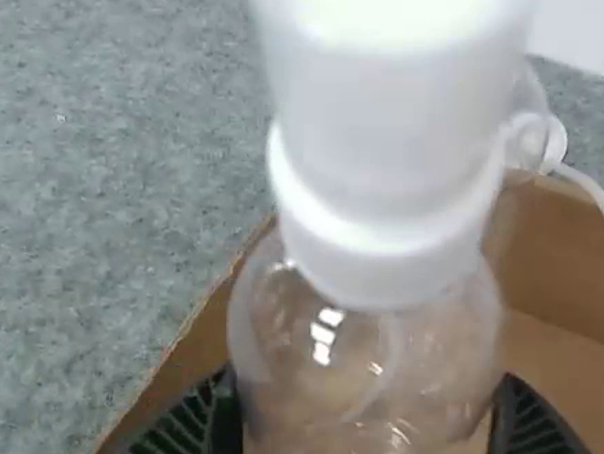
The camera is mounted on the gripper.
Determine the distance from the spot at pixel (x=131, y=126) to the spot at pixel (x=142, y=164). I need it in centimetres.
2.9
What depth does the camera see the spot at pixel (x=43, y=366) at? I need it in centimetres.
22.6
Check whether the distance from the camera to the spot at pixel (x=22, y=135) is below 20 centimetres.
Nope
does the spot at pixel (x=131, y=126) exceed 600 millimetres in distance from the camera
Nope
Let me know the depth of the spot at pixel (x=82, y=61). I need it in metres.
0.350
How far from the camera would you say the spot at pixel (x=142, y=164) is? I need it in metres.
0.296
